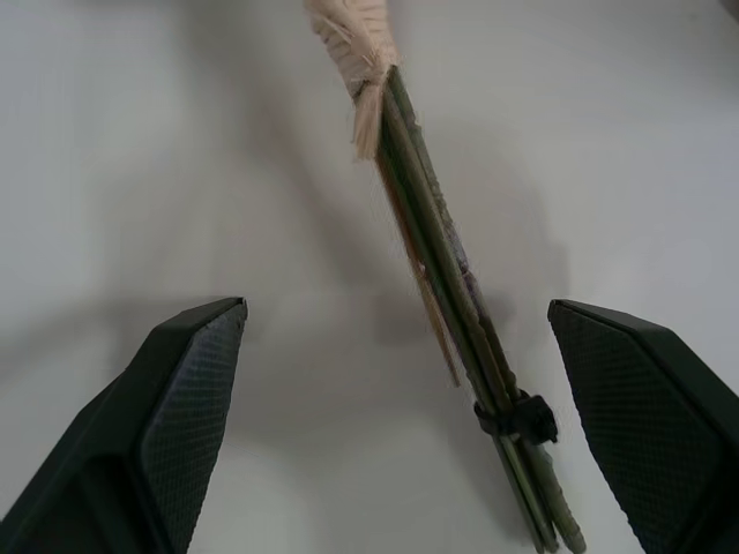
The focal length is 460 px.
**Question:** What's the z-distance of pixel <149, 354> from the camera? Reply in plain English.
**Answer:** Pixel <149, 354> has a depth from the camera of 69 mm.

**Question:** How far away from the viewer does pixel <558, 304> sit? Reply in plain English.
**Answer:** Looking through the camera, pixel <558, 304> is about 101 mm away.

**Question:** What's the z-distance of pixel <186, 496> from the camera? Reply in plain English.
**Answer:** From the viewpoint of this photo, pixel <186, 496> is 69 mm away.

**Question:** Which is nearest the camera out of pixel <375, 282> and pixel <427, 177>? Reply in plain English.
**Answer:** Measured from the camera, the closer of pixel <375, 282> and pixel <427, 177> is pixel <427, 177>.

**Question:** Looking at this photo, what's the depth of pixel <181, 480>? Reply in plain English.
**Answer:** Pixel <181, 480> is at a depth of 67 mm.

